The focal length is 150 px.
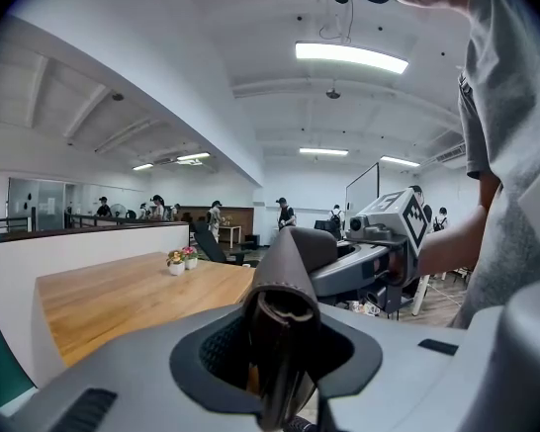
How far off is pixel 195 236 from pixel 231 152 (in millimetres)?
1810

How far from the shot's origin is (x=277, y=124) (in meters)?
3.456

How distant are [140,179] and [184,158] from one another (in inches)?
129.91

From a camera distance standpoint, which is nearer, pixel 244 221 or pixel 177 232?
pixel 177 232

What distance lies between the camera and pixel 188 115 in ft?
4.854

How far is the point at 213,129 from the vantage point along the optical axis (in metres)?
2.029

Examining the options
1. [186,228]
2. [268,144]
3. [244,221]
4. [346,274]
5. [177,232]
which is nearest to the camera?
[346,274]

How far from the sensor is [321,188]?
4687 millimetres

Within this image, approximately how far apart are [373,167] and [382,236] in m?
1.600

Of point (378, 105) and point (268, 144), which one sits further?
point (268, 144)

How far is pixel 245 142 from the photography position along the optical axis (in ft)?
10.728

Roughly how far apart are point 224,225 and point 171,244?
374.5 cm

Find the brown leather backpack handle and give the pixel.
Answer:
(281, 268)

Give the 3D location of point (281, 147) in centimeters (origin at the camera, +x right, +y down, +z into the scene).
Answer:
(34.8, -213.4, 444.4)

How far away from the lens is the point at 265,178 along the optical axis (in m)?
4.977

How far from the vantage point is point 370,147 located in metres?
3.757

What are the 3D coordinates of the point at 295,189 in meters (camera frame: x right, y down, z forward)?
(0.824, -0.882, 4.823)

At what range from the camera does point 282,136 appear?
385.7 centimetres
